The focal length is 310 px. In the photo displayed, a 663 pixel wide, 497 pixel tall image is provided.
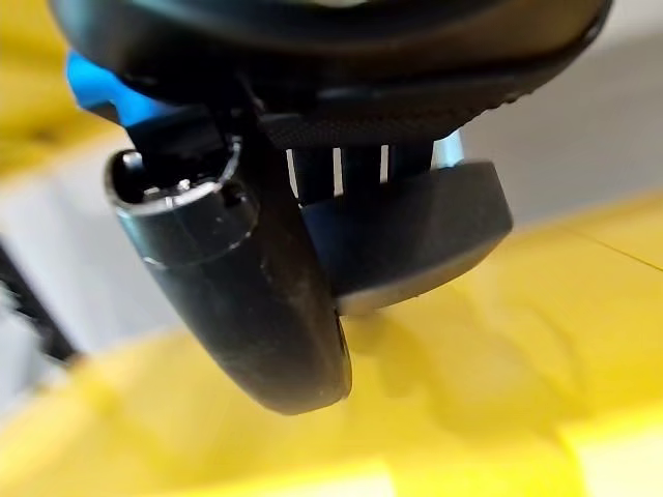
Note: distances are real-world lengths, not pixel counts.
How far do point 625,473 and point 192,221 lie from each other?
0.549ft

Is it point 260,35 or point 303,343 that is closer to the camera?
point 260,35

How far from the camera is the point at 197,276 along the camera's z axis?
0.203 feet

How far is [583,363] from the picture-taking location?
15.6 cm

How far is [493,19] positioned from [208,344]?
78 millimetres

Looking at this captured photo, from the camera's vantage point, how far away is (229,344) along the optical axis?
0.070m

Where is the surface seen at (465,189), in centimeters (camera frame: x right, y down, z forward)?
(3.8, -2.0, 8.9)

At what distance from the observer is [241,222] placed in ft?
0.198

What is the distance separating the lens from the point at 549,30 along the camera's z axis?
0.149ft

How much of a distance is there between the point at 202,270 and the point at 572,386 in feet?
0.571

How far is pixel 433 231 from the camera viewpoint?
8.5 cm

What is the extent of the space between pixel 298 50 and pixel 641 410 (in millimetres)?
184

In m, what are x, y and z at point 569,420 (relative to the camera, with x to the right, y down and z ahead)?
(0.103, 0.070, 0.135)

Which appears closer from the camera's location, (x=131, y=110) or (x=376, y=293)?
(x=131, y=110)

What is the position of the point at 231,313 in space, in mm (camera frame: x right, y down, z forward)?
(-21, 12, 67)

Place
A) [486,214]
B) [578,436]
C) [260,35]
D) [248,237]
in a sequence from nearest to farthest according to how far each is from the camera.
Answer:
[260,35], [248,237], [486,214], [578,436]

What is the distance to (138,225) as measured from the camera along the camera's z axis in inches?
2.18

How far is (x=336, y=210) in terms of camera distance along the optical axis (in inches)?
3.64

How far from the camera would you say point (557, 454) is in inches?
4.95

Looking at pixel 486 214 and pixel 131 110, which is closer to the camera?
pixel 131 110

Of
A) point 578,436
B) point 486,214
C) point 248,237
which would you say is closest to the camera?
point 248,237

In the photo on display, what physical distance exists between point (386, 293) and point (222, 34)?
0.216ft
